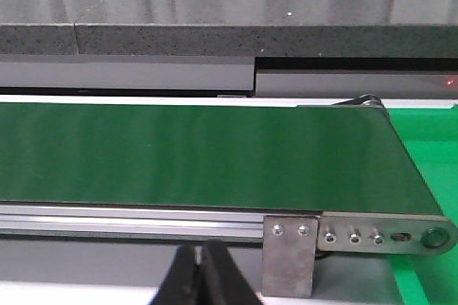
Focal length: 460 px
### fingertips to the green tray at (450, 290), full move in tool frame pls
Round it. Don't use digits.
right by seventeen centimetres, down by thirteen centimetres, forward by seventeen centimetres

